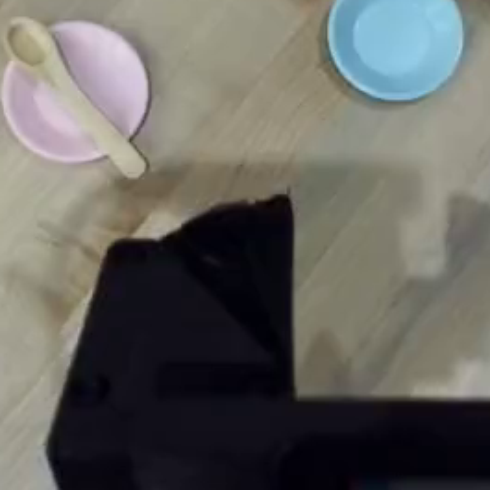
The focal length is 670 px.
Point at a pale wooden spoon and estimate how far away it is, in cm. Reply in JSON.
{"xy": [78, 102], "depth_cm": 37.0}
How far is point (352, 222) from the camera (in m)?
0.386
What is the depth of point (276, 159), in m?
0.387
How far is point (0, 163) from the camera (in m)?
0.376
